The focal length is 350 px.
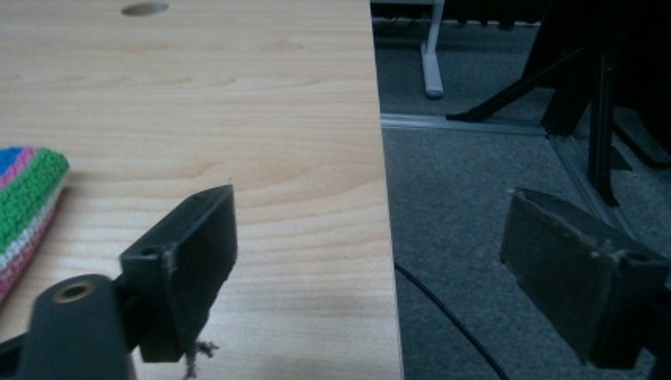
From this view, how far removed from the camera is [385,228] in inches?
6.27

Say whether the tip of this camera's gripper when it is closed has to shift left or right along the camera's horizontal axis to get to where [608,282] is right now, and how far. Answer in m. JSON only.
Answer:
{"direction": "right", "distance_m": 0.040}

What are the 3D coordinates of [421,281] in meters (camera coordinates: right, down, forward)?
(0.208, 0.219, 0.822)

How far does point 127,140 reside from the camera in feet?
0.676

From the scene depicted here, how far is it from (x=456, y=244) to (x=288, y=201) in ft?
2.677

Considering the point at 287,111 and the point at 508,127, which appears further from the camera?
the point at 508,127

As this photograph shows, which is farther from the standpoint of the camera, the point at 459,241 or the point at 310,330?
the point at 459,241

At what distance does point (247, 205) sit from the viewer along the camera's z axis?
0.169m

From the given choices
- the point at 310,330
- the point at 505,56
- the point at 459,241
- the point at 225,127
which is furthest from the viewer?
the point at 505,56

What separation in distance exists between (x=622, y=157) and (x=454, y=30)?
117.7 cm

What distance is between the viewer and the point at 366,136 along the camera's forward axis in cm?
21.0

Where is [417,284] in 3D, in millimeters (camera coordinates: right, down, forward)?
(193, 222, 807)

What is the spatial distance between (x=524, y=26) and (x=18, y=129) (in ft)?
7.670

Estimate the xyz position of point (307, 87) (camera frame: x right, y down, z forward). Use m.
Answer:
(-0.020, -0.075, 0.253)

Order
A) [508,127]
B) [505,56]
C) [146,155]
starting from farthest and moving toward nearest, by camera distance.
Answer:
[505,56], [508,127], [146,155]

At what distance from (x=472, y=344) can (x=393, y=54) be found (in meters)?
1.404

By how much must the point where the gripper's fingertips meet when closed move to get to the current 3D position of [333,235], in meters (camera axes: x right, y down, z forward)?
(-0.010, 0.014, 0.044)

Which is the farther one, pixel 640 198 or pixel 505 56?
pixel 505 56

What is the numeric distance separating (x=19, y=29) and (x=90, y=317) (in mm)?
425

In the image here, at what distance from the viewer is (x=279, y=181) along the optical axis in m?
0.181

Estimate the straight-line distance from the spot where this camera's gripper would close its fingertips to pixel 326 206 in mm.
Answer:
58

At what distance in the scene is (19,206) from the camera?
0.465ft

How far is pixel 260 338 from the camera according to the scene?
4.83 inches

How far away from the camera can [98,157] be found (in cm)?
19.4

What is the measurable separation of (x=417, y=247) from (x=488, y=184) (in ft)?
1.163

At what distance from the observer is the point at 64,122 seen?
0.219 meters

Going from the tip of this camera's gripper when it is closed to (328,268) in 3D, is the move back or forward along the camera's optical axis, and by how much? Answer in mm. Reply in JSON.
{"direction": "forward", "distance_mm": 31}
